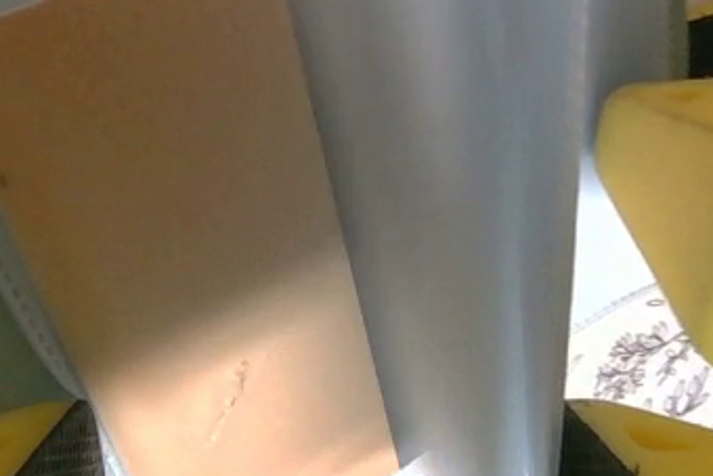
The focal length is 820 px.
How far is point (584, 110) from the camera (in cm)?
13.4
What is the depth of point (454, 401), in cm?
13.7
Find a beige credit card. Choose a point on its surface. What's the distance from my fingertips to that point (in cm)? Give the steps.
Where the fingertips would meet: at (322, 438), depth ≈ 9.4 cm
Beige credit card: at (175, 225), depth ≈ 10.1 cm
Forward = object depth − fingertip depth = 10.1 − 9.4 = 0.7 cm
Right of the fingertips ≈ -1.8 cm
Down from the fingertips ≈ -2.4 cm
Total distance = √(forward² + right² + down²) = √(0.7² + (-1.8)² + (-2.4)²) = 3.1 cm
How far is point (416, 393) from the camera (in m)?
0.14
